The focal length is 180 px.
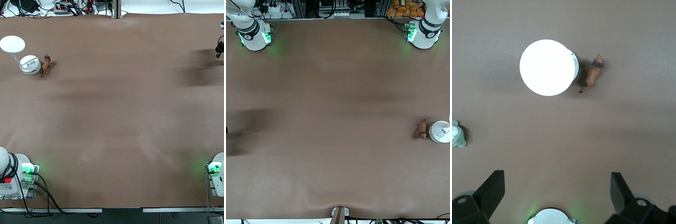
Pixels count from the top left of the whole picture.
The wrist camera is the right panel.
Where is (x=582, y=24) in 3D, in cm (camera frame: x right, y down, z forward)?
(5.7, -27.4, 56.8)

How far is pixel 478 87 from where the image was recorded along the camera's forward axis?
631 mm

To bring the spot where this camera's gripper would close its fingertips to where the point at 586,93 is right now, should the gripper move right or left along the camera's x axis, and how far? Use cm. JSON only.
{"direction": "right", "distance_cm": 8.3}

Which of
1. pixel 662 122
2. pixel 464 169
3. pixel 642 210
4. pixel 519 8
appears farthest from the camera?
pixel 464 169

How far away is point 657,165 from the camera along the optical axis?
0.65m

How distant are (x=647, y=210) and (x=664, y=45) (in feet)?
1.98

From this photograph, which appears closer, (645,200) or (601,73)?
(645,200)

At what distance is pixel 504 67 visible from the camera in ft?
2.00

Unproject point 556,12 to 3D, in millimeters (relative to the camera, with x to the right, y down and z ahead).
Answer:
(-22, -310, 566)

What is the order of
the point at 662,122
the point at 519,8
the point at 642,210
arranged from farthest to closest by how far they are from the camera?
the point at 662,122, the point at 519,8, the point at 642,210

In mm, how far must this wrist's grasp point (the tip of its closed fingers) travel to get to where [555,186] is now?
572

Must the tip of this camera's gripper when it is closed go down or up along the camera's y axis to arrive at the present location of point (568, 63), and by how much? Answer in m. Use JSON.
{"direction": "up", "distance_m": 0.167}

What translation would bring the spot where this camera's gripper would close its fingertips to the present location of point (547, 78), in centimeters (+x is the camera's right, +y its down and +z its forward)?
(-3.0, -13.4, 21.8)

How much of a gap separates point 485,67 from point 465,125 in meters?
0.23

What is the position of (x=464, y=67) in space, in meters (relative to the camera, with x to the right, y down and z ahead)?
(-0.339, -0.149, 0.620)

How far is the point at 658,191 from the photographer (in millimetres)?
666

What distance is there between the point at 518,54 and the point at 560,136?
311mm

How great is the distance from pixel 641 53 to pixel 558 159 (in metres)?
0.46

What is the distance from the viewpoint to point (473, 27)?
0.59m

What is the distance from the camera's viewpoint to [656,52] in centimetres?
56.9

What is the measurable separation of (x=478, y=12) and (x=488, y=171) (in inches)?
22.01

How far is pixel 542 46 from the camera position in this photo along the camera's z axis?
14.66 inches

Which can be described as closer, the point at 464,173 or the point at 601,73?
the point at 601,73

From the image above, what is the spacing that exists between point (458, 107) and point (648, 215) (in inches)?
27.62

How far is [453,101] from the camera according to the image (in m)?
0.65

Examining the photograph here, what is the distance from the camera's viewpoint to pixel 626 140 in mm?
634

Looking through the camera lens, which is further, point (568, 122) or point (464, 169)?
point (464, 169)
